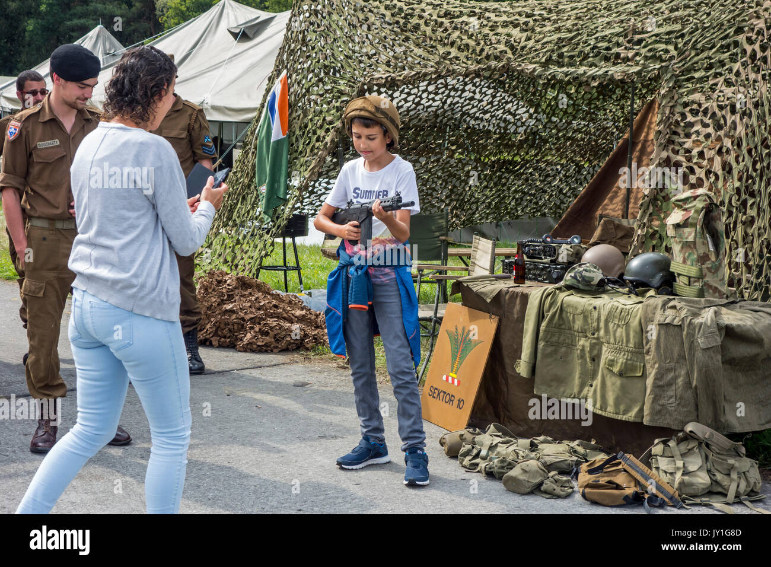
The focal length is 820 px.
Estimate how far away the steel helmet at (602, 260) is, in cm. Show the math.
Opposite edges: (587, 249), (624, 271)
True size ≈ 27.6 cm
Size in pixels = √((624 − 587)² + (271 − 249)²) = 43 px
Depth = focal length × true size ÷ size in pixels = 820 × 27.6 ÷ 43 = 526.3 cm
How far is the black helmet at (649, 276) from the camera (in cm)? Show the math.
Opposite edges: (623, 275), (674, 275)
True size ≈ 29.8 cm
Size in pixels = 674 − 623 = 51 px
Depth = focal length × true size ÷ size in pixels = 820 × 29.8 ÷ 51 = 479.1 cm
